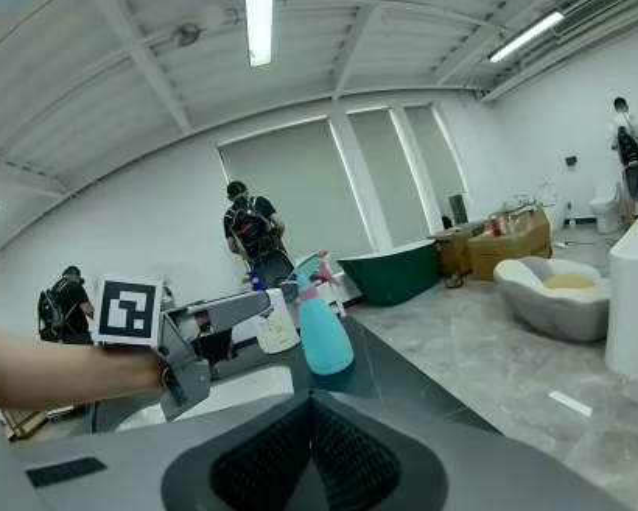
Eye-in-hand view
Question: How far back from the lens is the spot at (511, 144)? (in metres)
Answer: Approx. 3.38 m

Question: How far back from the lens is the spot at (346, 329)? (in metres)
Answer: Approx. 0.54 m

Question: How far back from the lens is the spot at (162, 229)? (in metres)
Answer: Approx. 2.54 m

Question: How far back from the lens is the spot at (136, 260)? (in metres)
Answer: Approx. 2.46 m

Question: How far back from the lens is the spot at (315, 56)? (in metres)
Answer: Approx. 2.25 m

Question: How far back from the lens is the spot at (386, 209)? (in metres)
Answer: Approx. 3.26 m

